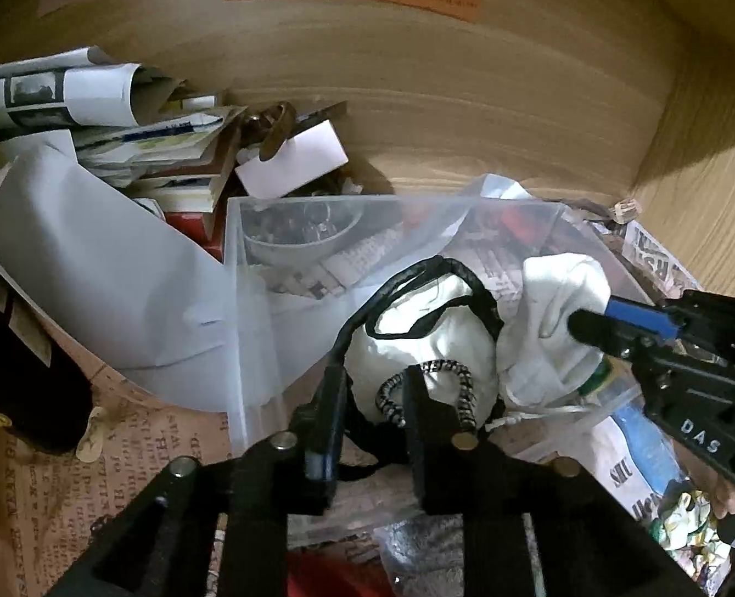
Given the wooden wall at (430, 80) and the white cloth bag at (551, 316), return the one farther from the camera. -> wooden wall
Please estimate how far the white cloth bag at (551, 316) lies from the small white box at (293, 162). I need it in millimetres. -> 184
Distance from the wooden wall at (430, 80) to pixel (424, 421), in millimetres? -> 273
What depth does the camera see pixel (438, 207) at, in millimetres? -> 211
